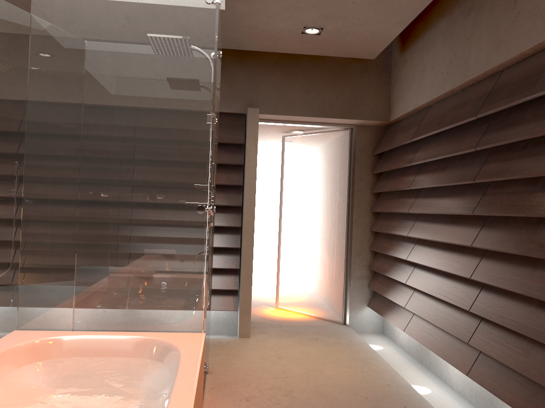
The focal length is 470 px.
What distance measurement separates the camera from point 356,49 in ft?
13.1

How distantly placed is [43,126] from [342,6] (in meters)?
2.03

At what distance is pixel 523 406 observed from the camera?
2.25 metres

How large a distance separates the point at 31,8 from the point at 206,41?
85cm

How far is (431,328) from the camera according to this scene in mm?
3382

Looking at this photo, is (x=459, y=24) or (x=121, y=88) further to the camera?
(x=459, y=24)

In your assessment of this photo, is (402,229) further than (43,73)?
Yes

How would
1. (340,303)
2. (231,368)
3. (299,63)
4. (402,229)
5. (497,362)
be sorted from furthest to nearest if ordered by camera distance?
(340,303)
(299,63)
(402,229)
(231,368)
(497,362)

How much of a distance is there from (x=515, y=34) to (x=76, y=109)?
7.59 feet

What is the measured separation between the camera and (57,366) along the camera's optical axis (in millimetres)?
2009

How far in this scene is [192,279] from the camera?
2342 millimetres

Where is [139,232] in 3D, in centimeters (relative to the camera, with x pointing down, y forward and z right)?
(14, 232, -66)

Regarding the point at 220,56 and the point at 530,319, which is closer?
the point at 530,319

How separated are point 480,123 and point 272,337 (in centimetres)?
245

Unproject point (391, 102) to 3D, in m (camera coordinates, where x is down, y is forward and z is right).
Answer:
(-0.96, 4.45, 1.12)

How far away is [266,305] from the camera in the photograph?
5.48 m

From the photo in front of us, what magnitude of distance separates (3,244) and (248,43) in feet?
7.95

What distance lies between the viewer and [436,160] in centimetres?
352

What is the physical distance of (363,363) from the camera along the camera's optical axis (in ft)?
11.5

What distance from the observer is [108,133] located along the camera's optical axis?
231cm

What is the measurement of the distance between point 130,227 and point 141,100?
0.63 meters

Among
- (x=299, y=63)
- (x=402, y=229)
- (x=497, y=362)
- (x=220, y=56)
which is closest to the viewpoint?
(x=497, y=362)

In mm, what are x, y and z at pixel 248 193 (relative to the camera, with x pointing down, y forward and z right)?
(-95, 4096, -206)
